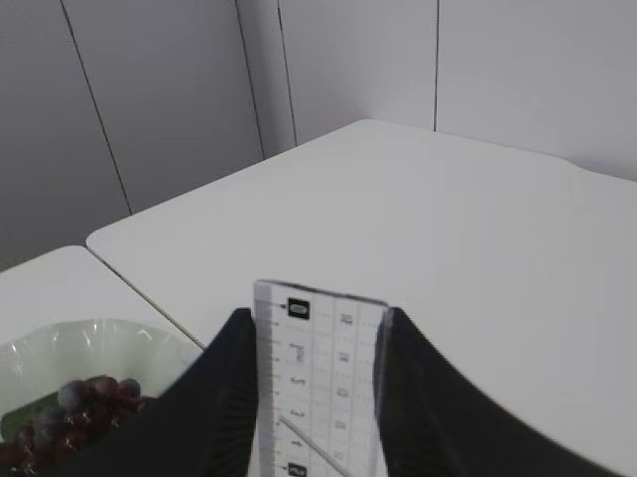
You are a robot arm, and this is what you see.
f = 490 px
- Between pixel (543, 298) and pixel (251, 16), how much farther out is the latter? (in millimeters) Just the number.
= 717
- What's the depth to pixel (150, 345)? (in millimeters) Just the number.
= 420
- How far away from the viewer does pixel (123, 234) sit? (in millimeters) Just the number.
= 696
